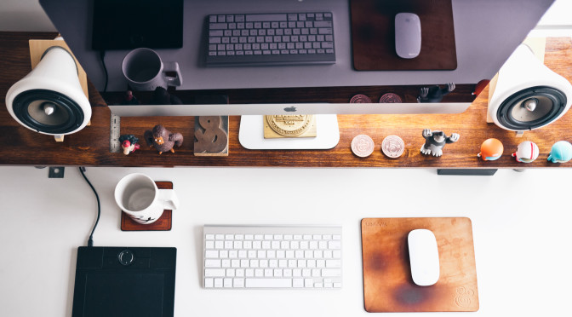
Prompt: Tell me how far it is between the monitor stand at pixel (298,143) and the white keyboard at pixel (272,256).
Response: 23.0 cm.

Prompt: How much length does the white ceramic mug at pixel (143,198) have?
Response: 12.3 cm.

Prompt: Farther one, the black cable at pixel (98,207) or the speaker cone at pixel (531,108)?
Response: The black cable.

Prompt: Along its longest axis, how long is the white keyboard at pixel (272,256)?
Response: 26.8 cm.

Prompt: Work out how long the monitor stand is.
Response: 19.0 cm.

